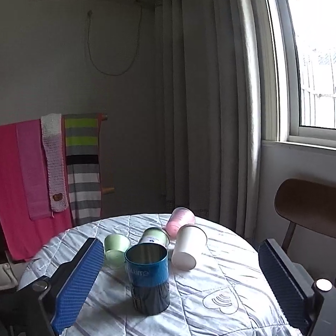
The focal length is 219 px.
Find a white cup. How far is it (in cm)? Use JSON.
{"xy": [188, 251], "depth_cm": 41.6}
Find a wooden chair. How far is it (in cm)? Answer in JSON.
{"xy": [325, 214], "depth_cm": 67.5}
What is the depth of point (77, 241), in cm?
52.9
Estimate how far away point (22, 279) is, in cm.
34.8
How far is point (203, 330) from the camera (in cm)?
26.9
